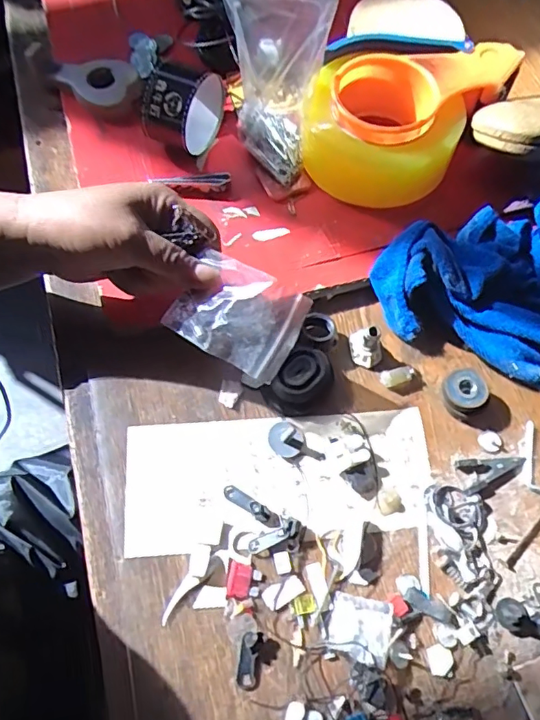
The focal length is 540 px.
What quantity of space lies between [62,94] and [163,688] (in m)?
0.463

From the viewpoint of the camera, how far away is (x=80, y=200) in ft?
1.041

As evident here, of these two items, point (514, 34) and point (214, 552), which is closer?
point (214, 552)

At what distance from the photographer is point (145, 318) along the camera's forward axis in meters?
0.394

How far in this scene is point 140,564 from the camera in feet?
1.054

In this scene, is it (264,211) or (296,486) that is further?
(264,211)

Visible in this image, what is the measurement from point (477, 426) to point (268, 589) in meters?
0.175

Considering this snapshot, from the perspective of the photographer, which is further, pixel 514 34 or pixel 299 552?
pixel 514 34

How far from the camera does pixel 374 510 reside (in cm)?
34.1

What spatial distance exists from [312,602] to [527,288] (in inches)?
10.18

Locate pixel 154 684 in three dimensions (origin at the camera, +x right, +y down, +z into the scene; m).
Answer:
(-0.064, 0.179, 0.297)

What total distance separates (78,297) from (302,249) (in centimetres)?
16.9

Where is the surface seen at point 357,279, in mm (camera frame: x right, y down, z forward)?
(65, -59, 398)

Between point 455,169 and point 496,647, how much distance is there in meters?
0.349

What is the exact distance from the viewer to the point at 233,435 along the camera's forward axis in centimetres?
35.4

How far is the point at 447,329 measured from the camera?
38.3 centimetres

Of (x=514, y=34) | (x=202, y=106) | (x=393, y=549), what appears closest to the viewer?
(x=393, y=549)

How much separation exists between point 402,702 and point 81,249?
0.312 m

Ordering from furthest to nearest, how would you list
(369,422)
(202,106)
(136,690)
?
(202,106) > (369,422) > (136,690)

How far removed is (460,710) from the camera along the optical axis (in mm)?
300

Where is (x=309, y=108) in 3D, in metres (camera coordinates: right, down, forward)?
(0.031, -0.197, 0.421)

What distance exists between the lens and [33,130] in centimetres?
45.5

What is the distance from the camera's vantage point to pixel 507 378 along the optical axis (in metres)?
0.382
